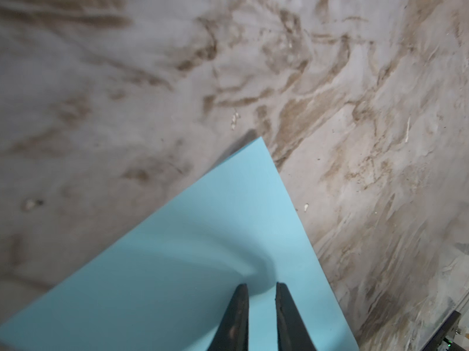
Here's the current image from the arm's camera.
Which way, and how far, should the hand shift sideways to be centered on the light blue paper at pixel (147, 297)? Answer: 1.7 inches to the left to line up with the light blue paper at pixel (147, 297).
